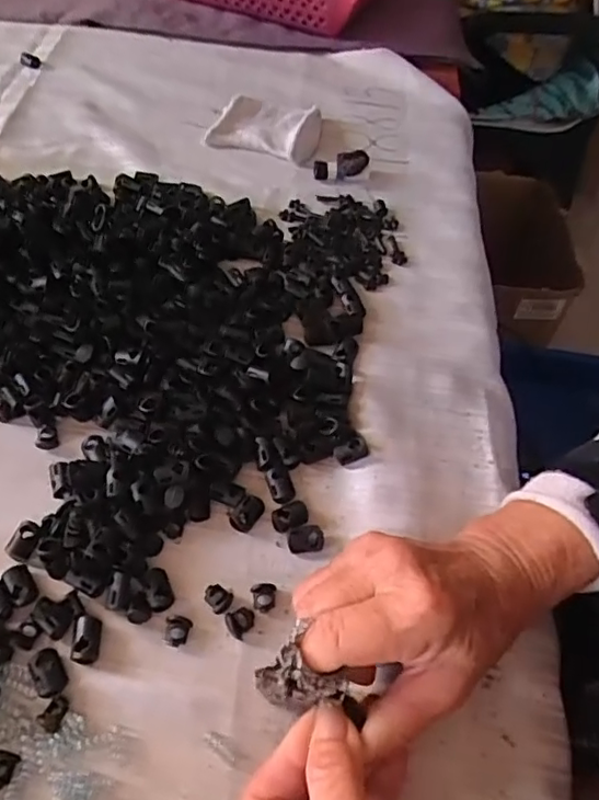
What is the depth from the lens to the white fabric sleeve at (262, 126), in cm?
52.9
